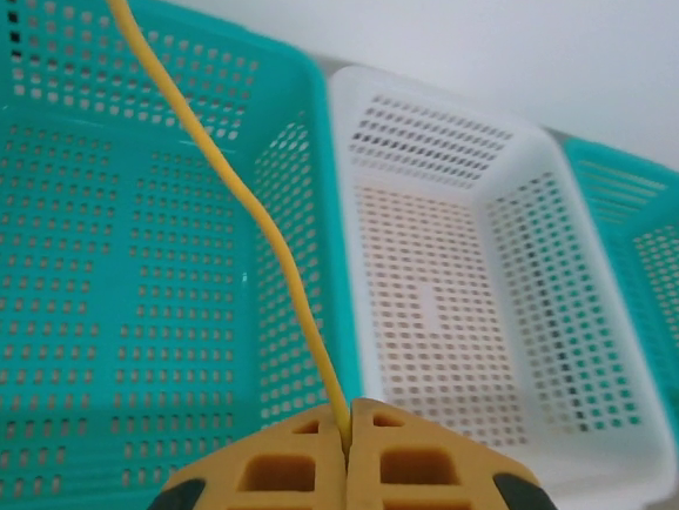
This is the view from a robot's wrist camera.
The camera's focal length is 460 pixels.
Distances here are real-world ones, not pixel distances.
Measured point to point, the spot at (371, 123) and the spot at (133, 127) are twenty-one centimetres apart.
Measured point to point, the spot at (146, 6) and the spot at (194, 92) are seven centimetres apart.
Measured point to point, the spot at (9, 48) and the spot at (185, 143) are thirteen centimetres apart.
Between the spot at (146, 6) and the spot at (185, 143), the one lying at greater depth is the spot at (185, 143).
The camera is separated from the spot at (371, 123) by forty-three centimetres.
The distance from the camera to the spot at (133, 127) is thirty-seven centimetres.
From the lens, the spot at (194, 92) is about thirty-seven centimetres away.
